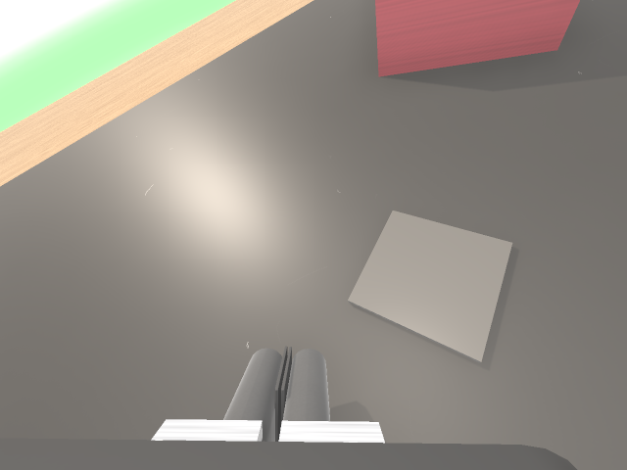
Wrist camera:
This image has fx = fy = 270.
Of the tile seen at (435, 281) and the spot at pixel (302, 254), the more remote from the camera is the spot at pixel (302, 254).
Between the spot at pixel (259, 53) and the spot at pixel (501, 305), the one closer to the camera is the spot at pixel (501, 305).
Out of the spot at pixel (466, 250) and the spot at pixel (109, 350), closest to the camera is the spot at pixel (466, 250).
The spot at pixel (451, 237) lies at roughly 5.1 inches from the camera.
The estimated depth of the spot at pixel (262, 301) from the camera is 5.5 inches.
